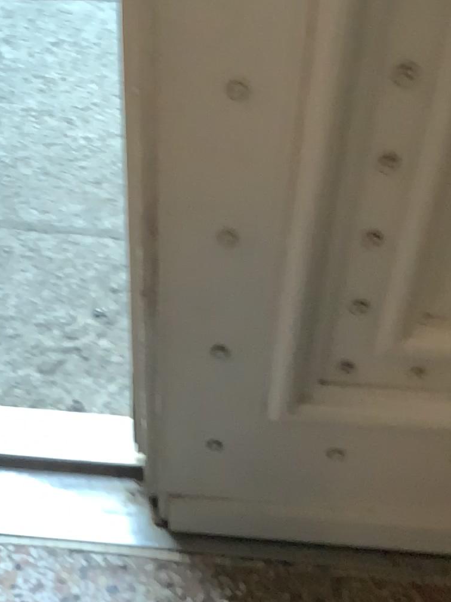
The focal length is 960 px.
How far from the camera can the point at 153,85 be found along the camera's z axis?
3.42 feet

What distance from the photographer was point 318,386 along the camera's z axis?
1.27 meters

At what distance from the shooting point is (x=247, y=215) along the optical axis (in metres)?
1.11

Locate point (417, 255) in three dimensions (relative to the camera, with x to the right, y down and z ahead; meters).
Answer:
(0.22, -0.05, 1.14)

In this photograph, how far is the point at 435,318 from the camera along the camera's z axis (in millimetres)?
1203

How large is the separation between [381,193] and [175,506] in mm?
652

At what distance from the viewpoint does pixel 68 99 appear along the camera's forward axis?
98.5 inches

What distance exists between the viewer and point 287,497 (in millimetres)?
1438

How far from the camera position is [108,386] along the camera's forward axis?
69.0 inches

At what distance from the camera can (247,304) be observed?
1196mm

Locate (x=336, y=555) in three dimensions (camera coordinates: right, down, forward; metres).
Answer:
(0.17, 0.40, 1.50)

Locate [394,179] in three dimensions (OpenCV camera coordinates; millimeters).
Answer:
(184, -132, 1073)

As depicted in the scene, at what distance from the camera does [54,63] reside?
8.67ft

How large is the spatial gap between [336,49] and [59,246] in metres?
1.18
